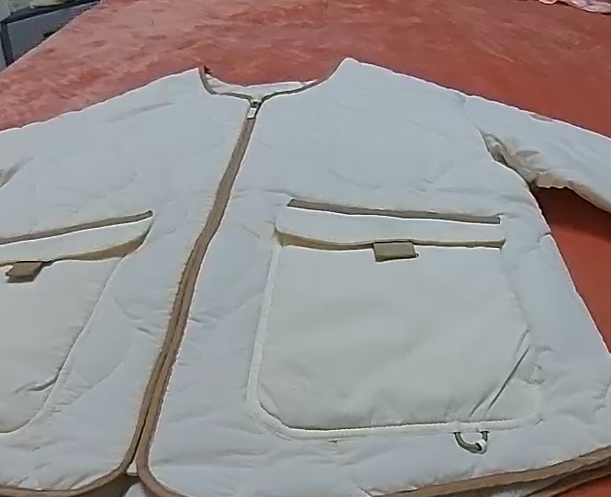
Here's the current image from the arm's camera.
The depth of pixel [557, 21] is 109.5 centimetres.
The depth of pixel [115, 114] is 61.7 centimetres.
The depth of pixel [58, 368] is 30.4 centimetres.
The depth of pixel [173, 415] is 27.0 centimetres.
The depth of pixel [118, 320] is 33.7 centimetres.
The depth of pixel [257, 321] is 32.4 centimetres.
